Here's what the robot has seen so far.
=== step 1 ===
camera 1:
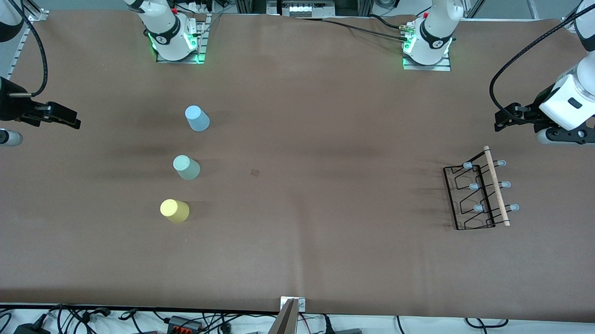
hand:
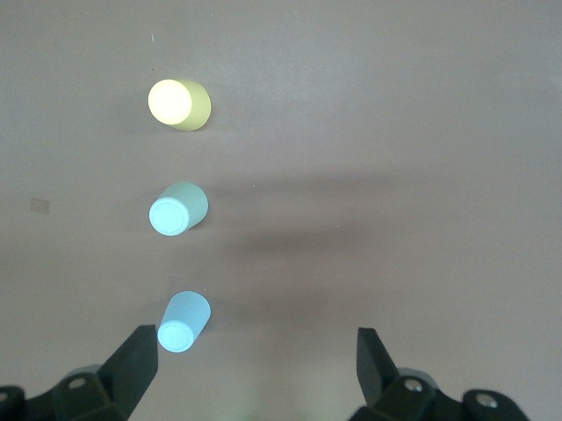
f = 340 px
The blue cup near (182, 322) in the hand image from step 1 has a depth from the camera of 51.7 centimeters.
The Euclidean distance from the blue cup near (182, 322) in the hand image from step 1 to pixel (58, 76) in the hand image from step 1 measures 41.4 centimeters.
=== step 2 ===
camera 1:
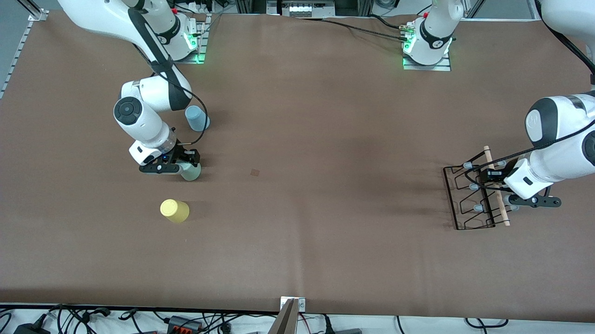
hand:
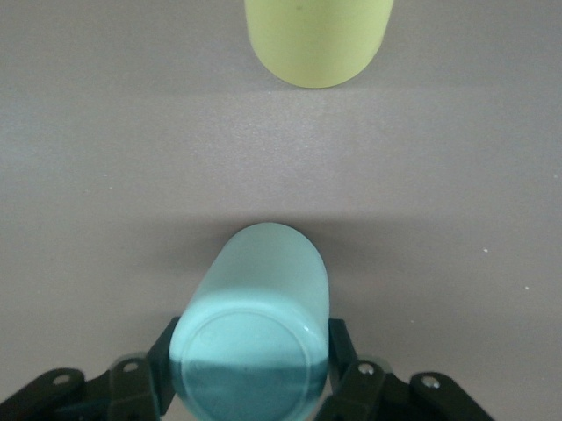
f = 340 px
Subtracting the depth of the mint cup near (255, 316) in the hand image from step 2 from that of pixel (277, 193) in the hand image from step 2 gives 7.5 centimeters.
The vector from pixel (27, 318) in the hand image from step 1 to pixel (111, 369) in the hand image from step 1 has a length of 65.1 centimeters.
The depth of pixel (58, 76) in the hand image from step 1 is 50.3 centimeters.
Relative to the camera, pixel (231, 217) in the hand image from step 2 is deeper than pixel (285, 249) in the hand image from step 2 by 3.2 centimeters.
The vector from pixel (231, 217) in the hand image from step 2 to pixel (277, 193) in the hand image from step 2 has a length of 2.9 centimeters.
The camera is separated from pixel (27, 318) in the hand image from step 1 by 60.5 centimeters.
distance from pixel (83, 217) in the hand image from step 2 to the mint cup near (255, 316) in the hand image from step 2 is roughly 13.9 centimeters
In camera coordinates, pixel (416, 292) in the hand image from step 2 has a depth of 19.2 centimeters.
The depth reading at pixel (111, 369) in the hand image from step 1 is 11.3 centimeters.
